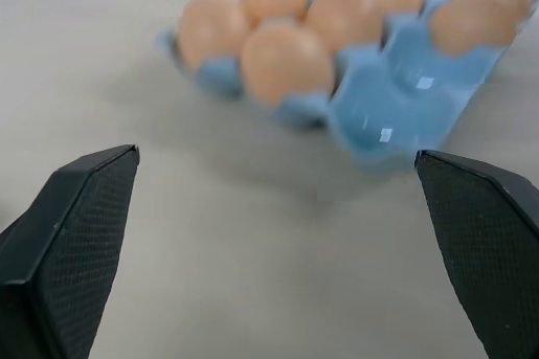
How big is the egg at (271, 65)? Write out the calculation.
True size ≈ 3.8 cm
Opposite edges: (242, 73), (327, 52)
Size in pixels = √((327 - 242)² + (73 - 52)²) = 88 px
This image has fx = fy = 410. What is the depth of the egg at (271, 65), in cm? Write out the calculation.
Depth = focal length × true size / size in pixels = 410 × 3.8 / 88 = 17.7 cm
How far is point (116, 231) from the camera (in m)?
0.086
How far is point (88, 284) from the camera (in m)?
0.071
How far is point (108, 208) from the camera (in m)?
0.081
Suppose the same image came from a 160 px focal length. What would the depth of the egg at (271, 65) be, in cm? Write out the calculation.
Depth = focal length × true size / size in pixels = 160 × 3.8 / 88 = 6.9 cm
